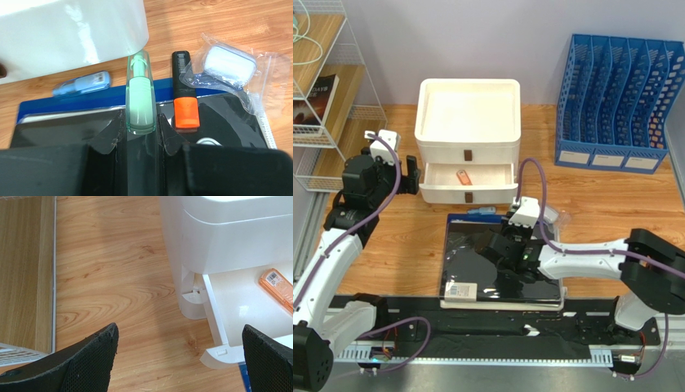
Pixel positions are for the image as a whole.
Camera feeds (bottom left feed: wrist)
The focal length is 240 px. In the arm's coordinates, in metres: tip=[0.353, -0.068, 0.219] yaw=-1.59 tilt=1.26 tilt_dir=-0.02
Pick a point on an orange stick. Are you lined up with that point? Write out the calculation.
Orange stick: at (288, 297)
Where the gripper would land if lowered straight down: (181, 366)
Error right in the picture ≈ 0.126 m
Error up in the picture ≈ 0.068 m
Picture right, in the arm's axes = (cos(yaw), sin(yaw)) = (cos(-1.59), sin(-1.59)) = (-0.019, -1.000)
Picture up, in the arm's axes = (-sin(yaw), cos(yaw)) = (1.000, -0.019)
Move = error right × picture right + error up × picture up = 0.126 × (-0.019, -1.000) + 0.068 × (1.000, -0.019) = (0.066, -0.127) m
Goal = tip + move = (0.353, -0.068) + (0.066, -0.127) = (0.419, -0.195) m
Length of the move = √(0.066² + (-0.127)²) = 0.143 m
Lined up (within 0.02 m)? 0.143 ≥ 0.02, so no
